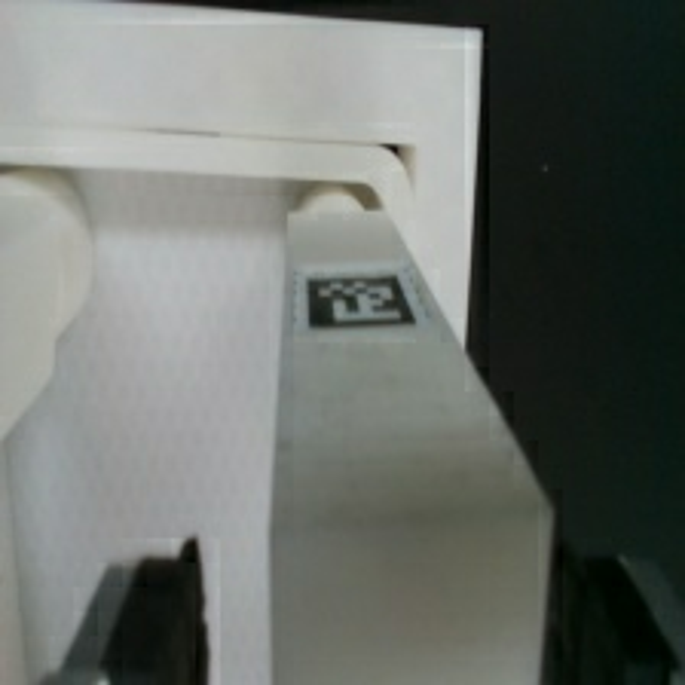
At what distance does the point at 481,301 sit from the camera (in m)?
0.198

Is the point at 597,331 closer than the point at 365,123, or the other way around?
the point at 365,123

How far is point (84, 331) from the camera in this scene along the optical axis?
0.181 m

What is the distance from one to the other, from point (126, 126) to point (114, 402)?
67mm

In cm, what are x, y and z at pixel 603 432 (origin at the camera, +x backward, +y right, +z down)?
(-21.4, 11.3, 2.4)

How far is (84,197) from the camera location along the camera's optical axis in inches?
6.84

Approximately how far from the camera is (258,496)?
0.655 ft

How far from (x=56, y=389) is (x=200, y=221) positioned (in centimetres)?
6.6

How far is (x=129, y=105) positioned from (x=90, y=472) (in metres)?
0.089

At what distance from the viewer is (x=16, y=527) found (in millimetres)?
190

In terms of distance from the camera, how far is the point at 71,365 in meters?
0.183

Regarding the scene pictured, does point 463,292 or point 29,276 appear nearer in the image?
point 29,276

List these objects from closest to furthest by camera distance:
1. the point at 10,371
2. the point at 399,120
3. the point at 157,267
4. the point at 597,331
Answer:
the point at 10,371 → the point at 399,120 → the point at 157,267 → the point at 597,331

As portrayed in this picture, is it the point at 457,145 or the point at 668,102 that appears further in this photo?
the point at 668,102

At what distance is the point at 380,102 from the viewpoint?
0.508ft

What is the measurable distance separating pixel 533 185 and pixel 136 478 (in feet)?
0.562

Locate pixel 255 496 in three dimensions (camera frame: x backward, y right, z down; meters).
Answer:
(-0.199, -0.038, 0.037)

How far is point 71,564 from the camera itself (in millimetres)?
195

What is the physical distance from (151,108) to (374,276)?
0.088 m

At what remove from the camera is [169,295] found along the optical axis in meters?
0.183

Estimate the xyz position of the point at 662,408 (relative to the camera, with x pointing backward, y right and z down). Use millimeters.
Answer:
(-215, 140, 18)

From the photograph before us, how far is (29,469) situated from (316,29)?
0.145m

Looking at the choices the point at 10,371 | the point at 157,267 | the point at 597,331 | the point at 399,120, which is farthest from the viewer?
the point at 597,331
